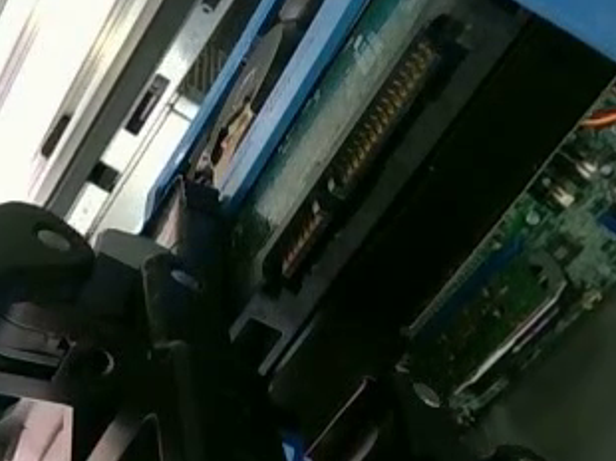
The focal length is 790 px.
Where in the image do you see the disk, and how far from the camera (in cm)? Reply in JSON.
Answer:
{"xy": [348, 163], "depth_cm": 12.1}

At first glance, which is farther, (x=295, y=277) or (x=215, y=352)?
(x=295, y=277)

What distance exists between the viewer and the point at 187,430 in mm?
81

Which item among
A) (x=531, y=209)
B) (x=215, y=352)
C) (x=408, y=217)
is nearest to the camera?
(x=215, y=352)

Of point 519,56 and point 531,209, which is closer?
point 519,56

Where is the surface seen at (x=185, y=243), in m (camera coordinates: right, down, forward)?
(-0.022, 0.002, 0.140)

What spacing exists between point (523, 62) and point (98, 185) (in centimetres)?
24.2

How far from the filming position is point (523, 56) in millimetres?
112

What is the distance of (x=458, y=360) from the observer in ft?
1.66

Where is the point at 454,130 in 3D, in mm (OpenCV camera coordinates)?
(20, -14, 115)

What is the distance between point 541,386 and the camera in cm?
55.9

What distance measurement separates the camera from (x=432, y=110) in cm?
11.6

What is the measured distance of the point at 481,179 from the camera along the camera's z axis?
4.66 inches

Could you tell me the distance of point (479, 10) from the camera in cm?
11.2

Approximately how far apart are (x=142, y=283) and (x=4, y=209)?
0.073 feet

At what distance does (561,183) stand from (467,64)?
1.352ft

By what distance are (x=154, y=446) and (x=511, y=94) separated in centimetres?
6.8

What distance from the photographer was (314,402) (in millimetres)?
130
